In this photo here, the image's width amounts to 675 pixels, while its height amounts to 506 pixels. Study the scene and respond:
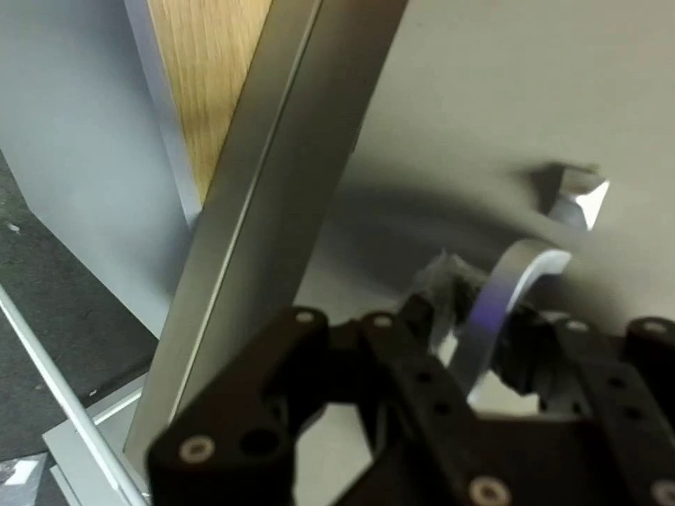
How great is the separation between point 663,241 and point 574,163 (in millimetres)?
34

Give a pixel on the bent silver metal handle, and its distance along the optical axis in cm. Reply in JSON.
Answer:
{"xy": [500, 299], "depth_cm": 13.8}

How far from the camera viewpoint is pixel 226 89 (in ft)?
1.043

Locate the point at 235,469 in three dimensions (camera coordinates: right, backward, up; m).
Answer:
(-0.016, -0.084, -0.035)

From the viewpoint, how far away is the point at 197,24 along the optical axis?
28.9 centimetres

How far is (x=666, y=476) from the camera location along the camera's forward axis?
0.232ft

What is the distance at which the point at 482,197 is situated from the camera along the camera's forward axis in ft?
0.581

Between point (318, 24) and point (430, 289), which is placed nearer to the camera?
point (430, 289)

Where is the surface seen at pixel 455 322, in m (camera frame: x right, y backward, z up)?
(0.029, -0.128, -0.017)

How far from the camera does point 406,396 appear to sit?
0.306 feet

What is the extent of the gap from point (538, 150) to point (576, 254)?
0.035 metres

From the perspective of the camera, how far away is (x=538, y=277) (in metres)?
0.161

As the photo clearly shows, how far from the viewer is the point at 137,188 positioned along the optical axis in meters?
0.443

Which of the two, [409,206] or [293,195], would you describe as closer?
[409,206]

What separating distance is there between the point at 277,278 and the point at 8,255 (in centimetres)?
102.0

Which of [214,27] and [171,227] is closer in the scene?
[214,27]

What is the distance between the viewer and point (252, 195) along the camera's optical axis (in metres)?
0.313

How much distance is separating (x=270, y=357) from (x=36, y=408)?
1412 millimetres
